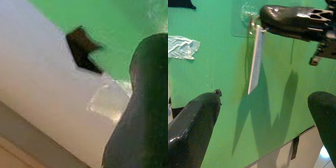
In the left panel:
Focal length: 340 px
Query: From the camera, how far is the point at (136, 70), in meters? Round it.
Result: 0.09 meters
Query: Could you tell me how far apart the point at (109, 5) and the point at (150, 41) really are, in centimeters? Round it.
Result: 4 centimeters
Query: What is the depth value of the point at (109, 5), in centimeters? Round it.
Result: 13 centimeters
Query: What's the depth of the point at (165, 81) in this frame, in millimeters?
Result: 74 millimeters
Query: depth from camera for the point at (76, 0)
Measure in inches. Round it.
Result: 6 inches
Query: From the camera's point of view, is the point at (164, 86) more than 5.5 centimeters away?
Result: Yes
